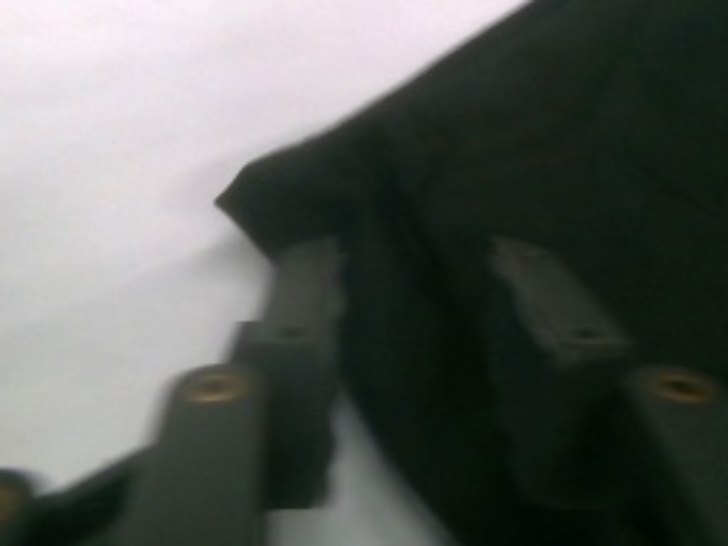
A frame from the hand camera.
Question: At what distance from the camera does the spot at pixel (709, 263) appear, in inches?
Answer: 4.6 inches.

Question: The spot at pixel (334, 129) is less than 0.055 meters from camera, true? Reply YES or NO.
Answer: NO.

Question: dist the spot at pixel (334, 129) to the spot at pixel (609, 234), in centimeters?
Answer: 5.6 centimeters.

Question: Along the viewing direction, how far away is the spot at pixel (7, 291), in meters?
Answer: 0.106 meters.

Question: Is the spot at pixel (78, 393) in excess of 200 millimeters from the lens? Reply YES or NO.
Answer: NO.

